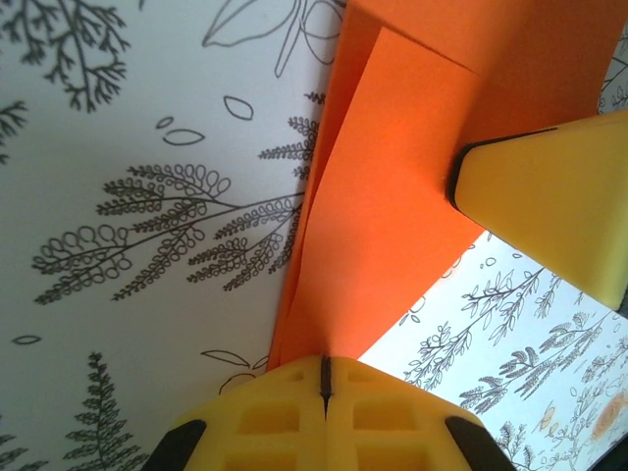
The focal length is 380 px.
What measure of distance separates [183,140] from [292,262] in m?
0.03

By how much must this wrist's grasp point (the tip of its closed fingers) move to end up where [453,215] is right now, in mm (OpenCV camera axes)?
(34, -40, 6)

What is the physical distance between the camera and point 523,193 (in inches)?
3.05

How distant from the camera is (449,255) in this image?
105mm

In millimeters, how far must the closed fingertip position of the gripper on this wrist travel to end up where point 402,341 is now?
27

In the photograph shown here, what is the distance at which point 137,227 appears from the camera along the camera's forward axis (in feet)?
0.20

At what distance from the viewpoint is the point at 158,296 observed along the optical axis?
0.07m

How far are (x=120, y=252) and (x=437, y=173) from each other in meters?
0.07

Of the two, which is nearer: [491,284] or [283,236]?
[283,236]

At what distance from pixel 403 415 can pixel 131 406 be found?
5.1 cm

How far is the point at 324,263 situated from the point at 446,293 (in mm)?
48

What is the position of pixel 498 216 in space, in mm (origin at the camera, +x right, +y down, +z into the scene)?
(39, -4, 82)

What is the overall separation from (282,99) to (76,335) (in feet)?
0.17

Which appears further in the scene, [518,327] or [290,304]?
[518,327]

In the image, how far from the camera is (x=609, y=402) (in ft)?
0.82

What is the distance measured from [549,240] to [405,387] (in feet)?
0.13

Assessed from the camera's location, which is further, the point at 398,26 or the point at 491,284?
the point at 491,284

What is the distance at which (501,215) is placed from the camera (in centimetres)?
8.2

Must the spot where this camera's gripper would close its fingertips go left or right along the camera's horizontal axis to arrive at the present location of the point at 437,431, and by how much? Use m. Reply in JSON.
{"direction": "right", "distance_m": 0.017}

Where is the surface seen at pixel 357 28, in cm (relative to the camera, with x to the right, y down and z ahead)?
(0.7, -3.7, 6.9)

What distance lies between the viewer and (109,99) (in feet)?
0.18

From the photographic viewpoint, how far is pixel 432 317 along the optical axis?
0.11 metres

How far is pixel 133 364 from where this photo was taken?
0.07 metres

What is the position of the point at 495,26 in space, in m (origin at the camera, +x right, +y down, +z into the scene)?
(0.040, -0.048, 0.086)

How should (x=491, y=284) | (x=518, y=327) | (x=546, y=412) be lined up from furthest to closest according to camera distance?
(x=546, y=412), (x=518, y=327), (x=491, y=284)

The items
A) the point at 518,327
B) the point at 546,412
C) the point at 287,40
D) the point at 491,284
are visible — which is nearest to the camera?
the point at 287,40

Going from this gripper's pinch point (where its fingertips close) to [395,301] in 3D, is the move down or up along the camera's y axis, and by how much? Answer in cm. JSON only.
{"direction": "up", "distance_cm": 1.7}
